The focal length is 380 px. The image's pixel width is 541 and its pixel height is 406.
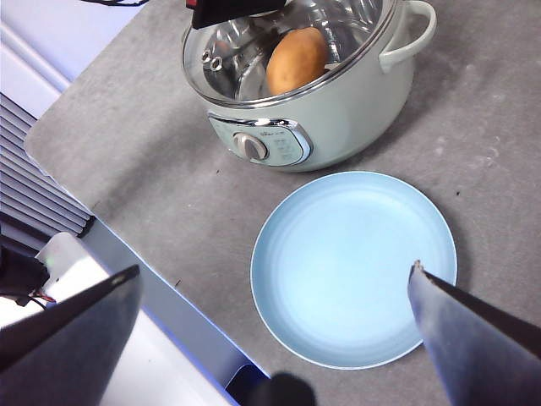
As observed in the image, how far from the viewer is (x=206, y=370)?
17.09 inches

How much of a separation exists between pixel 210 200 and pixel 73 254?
0.230 metres

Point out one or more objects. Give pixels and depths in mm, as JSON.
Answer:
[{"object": "potato", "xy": [296, 59], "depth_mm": 421}]

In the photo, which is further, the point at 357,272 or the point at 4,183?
the point at 4,183

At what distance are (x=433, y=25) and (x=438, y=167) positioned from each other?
141 millimetres

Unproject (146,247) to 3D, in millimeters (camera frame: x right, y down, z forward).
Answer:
(-175, 61, 511)

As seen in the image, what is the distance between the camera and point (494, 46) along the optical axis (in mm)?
449

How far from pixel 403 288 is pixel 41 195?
60.52 inches

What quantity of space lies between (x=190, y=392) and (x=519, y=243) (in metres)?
0.357

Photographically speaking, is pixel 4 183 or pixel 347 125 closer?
pixel 347 125

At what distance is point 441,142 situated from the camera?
1.373ft

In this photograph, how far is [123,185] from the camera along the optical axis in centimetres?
58.7

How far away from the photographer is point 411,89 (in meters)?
0.466

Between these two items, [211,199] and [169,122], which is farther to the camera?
[169,122]

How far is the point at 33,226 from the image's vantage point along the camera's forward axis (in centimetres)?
150.9

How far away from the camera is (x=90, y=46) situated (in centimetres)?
137.1

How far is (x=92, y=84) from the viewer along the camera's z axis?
76.7cm

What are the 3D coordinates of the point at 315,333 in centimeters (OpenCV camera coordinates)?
(3.7, 12.8, 37.1)
